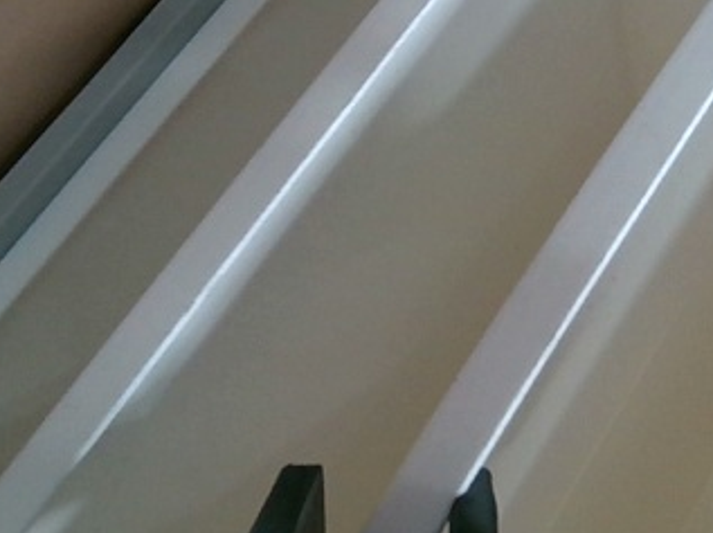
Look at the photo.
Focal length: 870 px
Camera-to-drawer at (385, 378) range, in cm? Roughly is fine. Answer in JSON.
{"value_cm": 21}

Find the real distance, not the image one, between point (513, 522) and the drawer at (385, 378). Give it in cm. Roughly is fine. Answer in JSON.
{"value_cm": 4}

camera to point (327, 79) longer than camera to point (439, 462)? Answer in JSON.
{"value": true}

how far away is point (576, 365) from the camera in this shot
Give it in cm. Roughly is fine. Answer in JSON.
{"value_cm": 18}

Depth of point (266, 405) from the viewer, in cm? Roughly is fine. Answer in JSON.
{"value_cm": 19}

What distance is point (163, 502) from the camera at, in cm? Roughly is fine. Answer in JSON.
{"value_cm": 18}

